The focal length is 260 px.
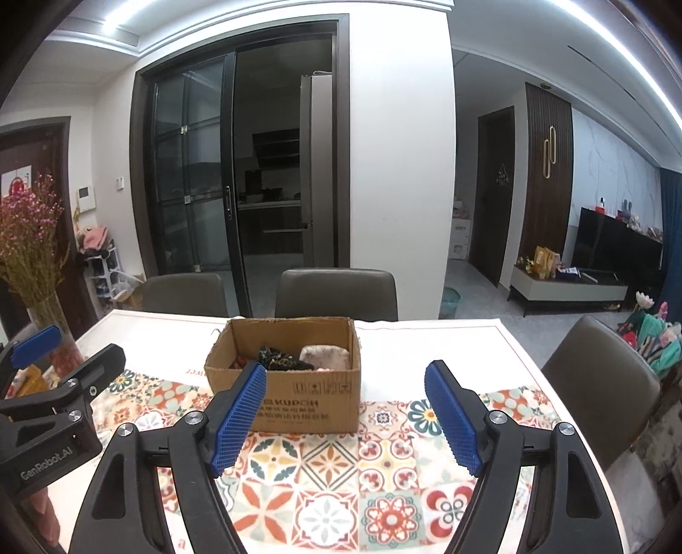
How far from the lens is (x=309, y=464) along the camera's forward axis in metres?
0.349

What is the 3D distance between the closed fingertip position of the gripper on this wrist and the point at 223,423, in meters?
0.070

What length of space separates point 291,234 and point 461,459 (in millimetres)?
3528

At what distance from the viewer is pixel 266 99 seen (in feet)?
8.955

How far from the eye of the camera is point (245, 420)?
89 millimetres

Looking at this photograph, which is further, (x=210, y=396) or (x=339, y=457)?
(x=210, y=396)

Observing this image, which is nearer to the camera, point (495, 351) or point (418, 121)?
point (495, 351)

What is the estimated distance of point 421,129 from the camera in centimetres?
118.5

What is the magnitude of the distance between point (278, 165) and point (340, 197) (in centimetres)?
242.9

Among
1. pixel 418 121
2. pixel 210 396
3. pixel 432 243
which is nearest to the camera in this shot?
pixel 210 396

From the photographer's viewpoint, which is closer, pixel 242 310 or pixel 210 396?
pixel 210 396

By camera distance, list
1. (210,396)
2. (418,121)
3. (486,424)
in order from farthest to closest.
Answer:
(418,121) → (210,396) → (486,424)

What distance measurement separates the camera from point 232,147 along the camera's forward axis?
52.44 inches

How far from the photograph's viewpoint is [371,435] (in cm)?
40.2

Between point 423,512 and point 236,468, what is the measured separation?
0.292m

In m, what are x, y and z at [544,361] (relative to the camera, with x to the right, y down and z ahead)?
(1.476, 0.504, 1.495)

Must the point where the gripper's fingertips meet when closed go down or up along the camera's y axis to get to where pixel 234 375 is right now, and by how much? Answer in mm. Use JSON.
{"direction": "down", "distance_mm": 78}

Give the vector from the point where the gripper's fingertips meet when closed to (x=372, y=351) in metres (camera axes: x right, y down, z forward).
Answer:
(0.065, 0.102, 0.490)

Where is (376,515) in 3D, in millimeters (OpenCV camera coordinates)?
(43, 308, 266)

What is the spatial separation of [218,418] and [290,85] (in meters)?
3.751

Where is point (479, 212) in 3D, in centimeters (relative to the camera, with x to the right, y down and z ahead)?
(180.1, -109.8, 308.8)

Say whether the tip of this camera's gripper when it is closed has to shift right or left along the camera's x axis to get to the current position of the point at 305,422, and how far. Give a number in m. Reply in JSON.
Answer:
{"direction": "left", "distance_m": 0.065}

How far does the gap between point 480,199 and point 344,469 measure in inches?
141.86

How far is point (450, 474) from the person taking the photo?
317 mm

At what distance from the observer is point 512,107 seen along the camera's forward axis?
71.29 inches

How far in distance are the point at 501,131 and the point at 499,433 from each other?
334.2 cm

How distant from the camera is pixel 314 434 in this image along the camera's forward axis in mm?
403
